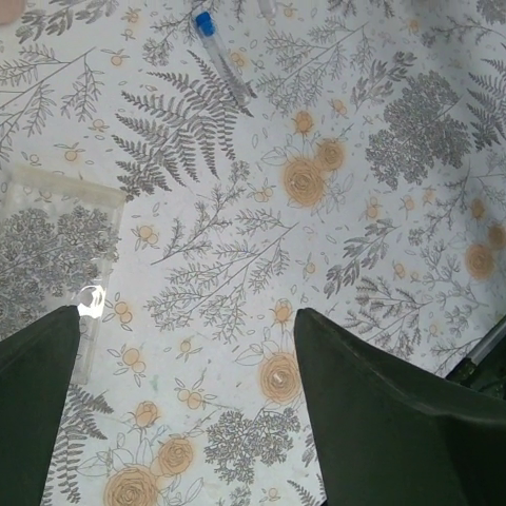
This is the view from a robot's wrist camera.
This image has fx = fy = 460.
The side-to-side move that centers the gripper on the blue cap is 14 mm to the right.
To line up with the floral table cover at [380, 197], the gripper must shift right.
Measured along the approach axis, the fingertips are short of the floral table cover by 242 mm.
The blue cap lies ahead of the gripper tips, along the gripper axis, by 319 mm.
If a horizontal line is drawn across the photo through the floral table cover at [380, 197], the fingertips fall below it.
